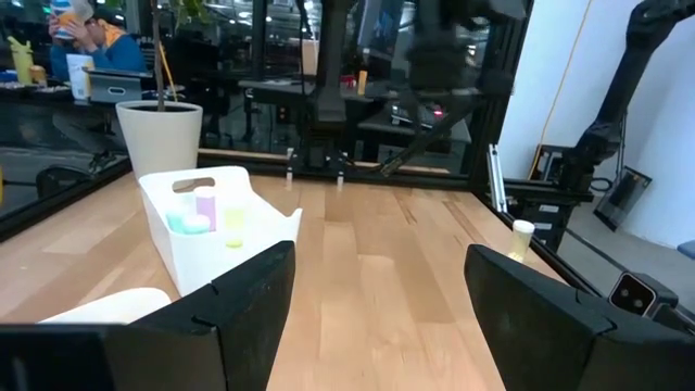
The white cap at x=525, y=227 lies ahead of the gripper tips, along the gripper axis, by 13 inches.
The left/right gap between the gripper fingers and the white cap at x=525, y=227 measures 9 inches right.
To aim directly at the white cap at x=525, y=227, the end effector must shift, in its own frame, down.
